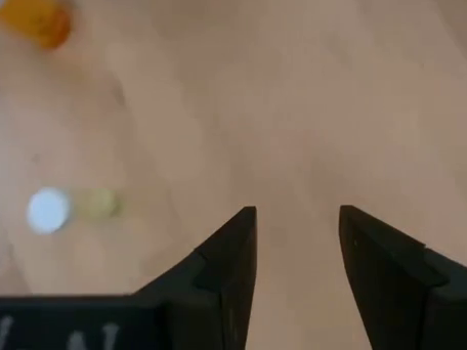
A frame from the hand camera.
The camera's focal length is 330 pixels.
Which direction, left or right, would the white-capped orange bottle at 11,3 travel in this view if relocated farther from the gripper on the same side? left
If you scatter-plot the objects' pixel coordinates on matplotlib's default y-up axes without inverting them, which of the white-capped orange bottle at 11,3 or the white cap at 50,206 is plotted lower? the white-capped orange bottle
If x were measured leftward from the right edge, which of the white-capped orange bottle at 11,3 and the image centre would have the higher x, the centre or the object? the object
